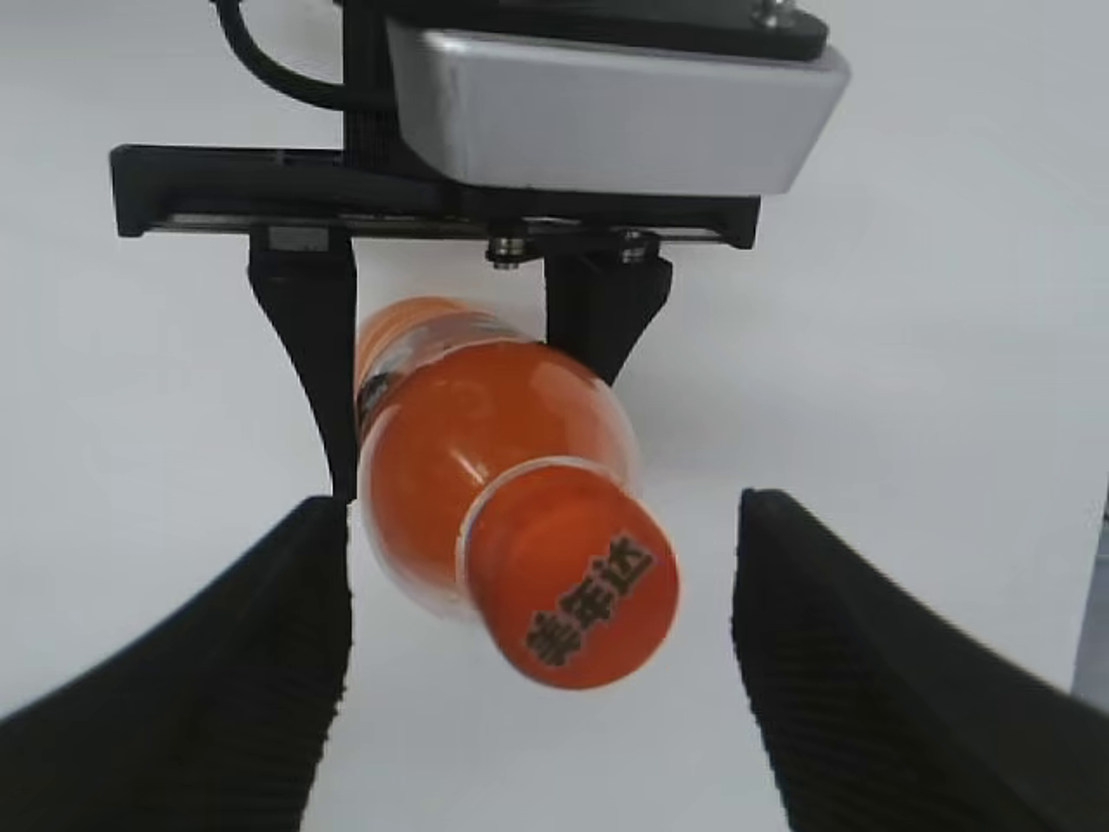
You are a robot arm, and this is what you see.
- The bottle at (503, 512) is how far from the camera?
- 129 millimeters
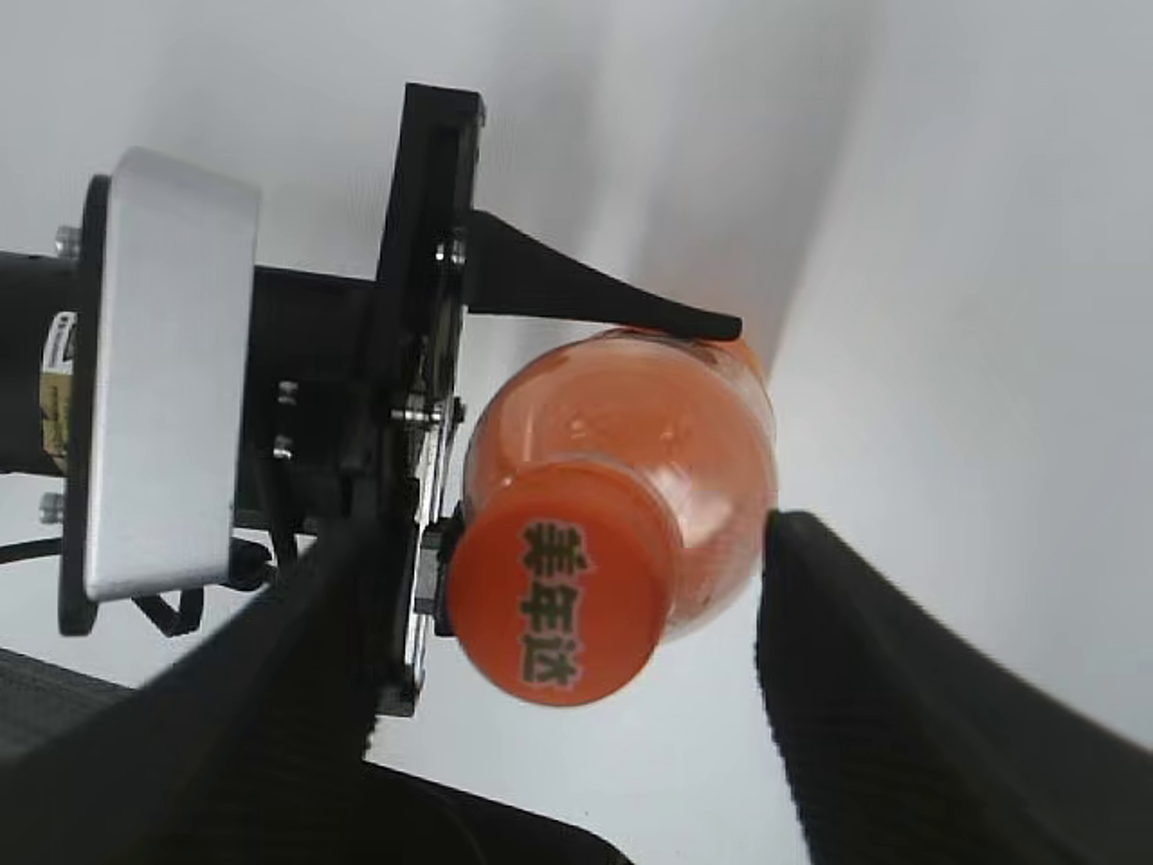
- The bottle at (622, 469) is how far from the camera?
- 126 millimeters
